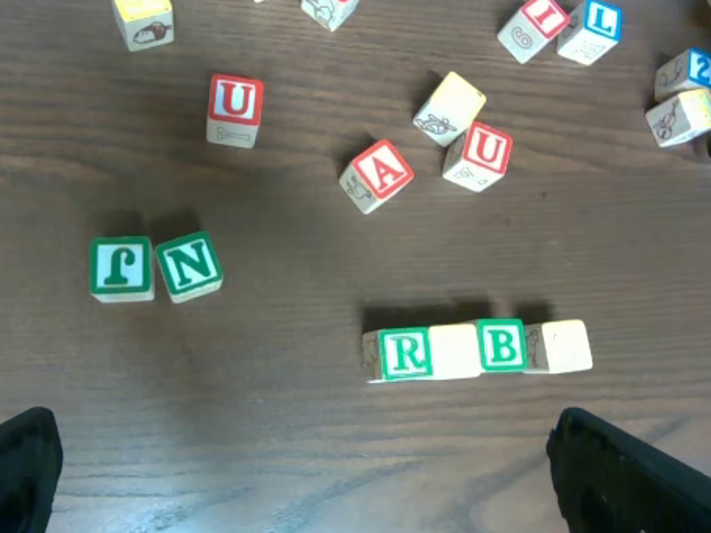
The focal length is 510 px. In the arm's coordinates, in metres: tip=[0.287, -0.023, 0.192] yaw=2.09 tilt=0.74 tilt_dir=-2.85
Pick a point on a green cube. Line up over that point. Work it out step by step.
Green cube: at (121, 274)
Where the gripper would land: (224, 407)
Gap right in the picture ≈ -0.058 m
Gap up in the picture ≈ 0.065 m
Picture right, in the arm's axes = (cos(yaw), sin(yaw)) = (cos(2.09), sin(2.09)) = (-0.496, 0.868)
Picture up, in the arm's axes = (-sin(yaw), cos(yaw)) = (-0.868, -0.496)
Move = gap right × picture right + gap up × picture up = -0.058 × (-0.496, 0.868) + 0.065 × (-0.868, -0.496) = (-0.028, -0.083) m
New position = tip + move = (0.287, -0.023) + (-0.028, -0.083) = (0.259, -0.106) m
Length of the move = √((-0.028)² + (-0.083)²) = 0.088 m
Lined up already (within 0.02 m)? 0.088 ≥ 0.02, so no
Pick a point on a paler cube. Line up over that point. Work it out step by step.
Paler cube: at (594, 32)
Where the gripper would land: (224, 407)
Gap right in the picture ≈ 0.247 m
Gap up in the picture ≈ 0.262 m
Picture right, in the arm's axes = (cos(yaw), sin(yaw)) = (cos(2.09), sin(2.09)) = (-0.496, 0.868)
Picture up, in the arm's axes = (-sin(yaw), cos(yaw)) = (-0.868, -0.496)
Move = gap right × picture right + gap up × picture up = 0.247 × (-0.496, 0.868) + 0.262 × (-0.868, -0.496) = (-0.350, 0.084) m
New position = tip + move = (0.287, -0.023) + (-0.350, 0.084) = (-0.063, 0.061) m
Length of the move = √((-0.350)² + 0.084²) = 0.360 m
Lined up already (within 0.02 m)? 0.360 ≥ 0.02, so no
